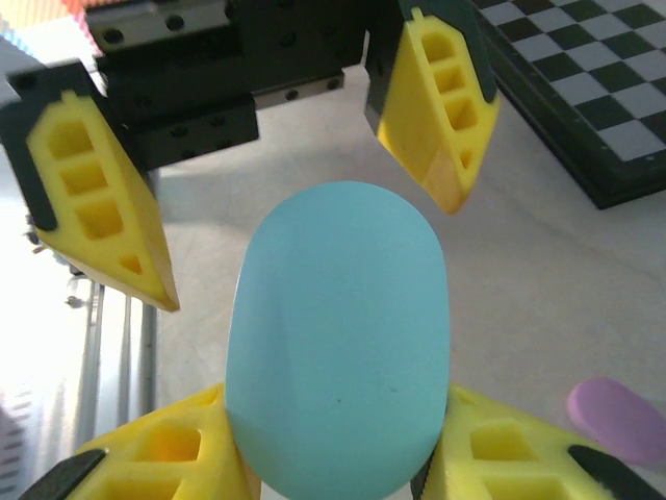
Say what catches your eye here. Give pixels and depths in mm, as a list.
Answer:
- light blue charging case [338,345]: 70 mm
- table [520,281]: 357 mm

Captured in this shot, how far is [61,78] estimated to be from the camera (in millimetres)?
113

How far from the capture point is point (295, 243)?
0.08 metres

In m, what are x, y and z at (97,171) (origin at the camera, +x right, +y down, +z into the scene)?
(-0.064, -0.022, 0.113)

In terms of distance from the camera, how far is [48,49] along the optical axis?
2.050ft

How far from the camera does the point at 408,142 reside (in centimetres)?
15.4

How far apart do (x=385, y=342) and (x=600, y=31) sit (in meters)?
0.55

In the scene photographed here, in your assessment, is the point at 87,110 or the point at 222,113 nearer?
the point at 87,110

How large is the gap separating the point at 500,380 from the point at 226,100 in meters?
0.28

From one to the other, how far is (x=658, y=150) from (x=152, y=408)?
1.622 ft

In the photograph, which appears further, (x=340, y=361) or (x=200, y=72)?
(x=200, y=72)

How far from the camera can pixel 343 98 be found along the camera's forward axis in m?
0.52

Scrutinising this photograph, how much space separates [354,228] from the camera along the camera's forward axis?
78mm

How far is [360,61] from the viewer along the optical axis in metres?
0.17

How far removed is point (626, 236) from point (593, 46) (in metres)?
0.23

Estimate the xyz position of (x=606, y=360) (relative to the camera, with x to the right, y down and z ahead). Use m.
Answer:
(0.215, 0.084, 0.312)

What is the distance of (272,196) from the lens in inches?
17.77

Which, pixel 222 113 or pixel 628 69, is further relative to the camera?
pixel 628 69
